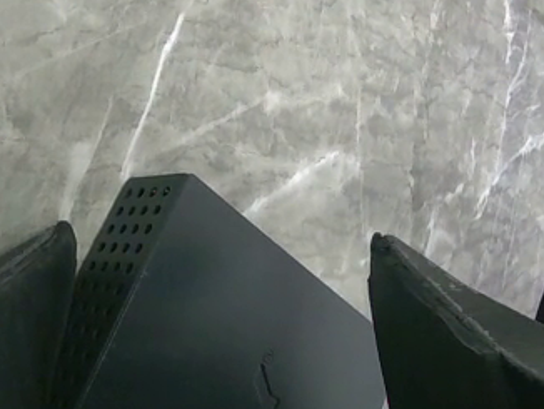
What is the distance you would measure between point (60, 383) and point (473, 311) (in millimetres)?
83

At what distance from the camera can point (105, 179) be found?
16.2 cm

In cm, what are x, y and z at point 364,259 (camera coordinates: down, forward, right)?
(2.0, 24.0, 3.3)

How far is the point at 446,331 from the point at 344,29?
0.165 m

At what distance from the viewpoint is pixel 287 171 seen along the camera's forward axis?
21.2cm

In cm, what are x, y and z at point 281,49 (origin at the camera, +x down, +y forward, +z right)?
(-5.1, 21.2, 0.3)

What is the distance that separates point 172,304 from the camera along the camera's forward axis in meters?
0.145

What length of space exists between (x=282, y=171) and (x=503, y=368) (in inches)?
5.44

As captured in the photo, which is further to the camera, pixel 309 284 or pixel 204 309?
pixel 309 284

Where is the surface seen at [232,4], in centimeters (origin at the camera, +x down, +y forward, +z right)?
(-6.1, 19.6, -1.2)

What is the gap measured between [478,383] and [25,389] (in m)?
0.081

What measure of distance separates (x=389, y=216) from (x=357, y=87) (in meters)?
0.051

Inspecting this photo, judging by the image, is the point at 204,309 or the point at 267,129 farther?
the point at 267,129

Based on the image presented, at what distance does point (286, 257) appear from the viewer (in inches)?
6.77

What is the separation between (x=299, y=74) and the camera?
0.218 m

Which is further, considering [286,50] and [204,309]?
[286,50]

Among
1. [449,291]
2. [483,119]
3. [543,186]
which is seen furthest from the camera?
[543,186]

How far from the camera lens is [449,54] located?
29.5cm

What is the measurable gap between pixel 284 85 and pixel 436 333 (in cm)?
12.9

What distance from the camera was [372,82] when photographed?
0.818 ft

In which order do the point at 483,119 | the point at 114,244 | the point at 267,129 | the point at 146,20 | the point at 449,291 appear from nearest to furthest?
the point at 449,291, the point at 114,244, the point at 146,20, the point at 267,129, the point at 483,119

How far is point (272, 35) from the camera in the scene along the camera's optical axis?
0.209 metres

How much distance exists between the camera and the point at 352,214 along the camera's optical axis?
23.6cm
